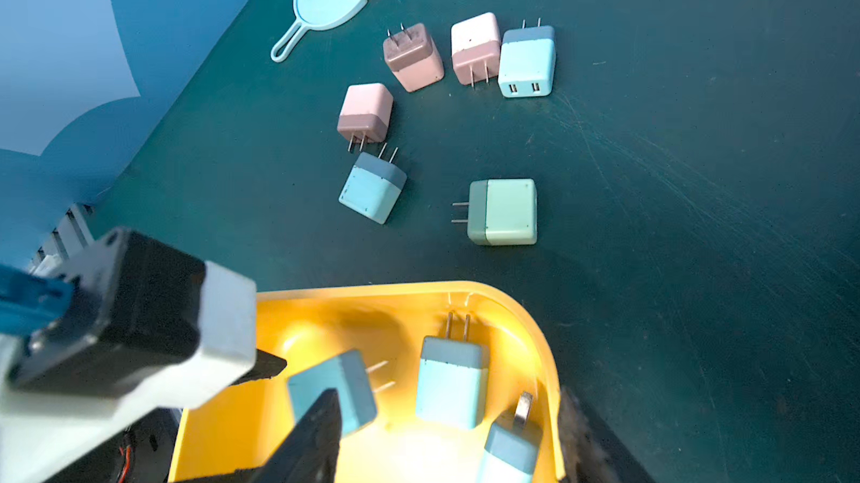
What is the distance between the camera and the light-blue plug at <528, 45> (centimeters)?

28.5 centimeters

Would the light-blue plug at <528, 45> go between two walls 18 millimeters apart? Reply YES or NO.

NO

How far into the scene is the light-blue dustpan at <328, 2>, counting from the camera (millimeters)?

430 millimeters

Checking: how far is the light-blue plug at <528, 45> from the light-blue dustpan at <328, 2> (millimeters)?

272 millimeters

